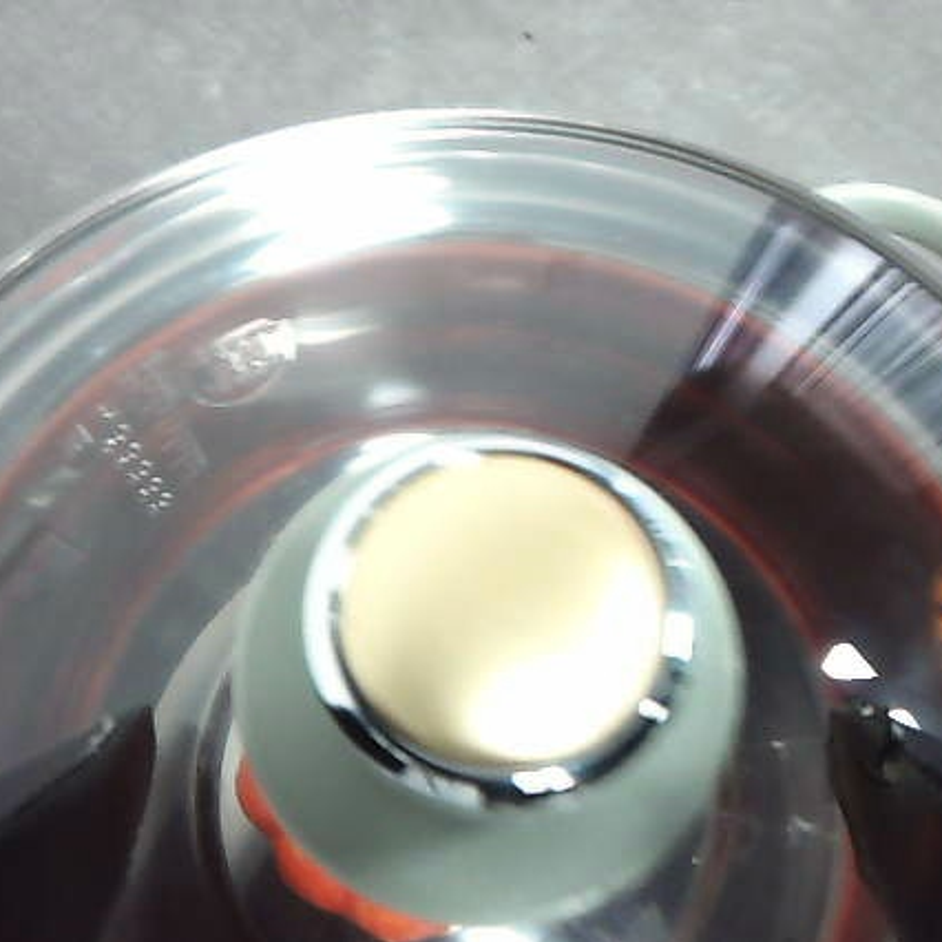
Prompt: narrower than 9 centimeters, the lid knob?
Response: Yes.

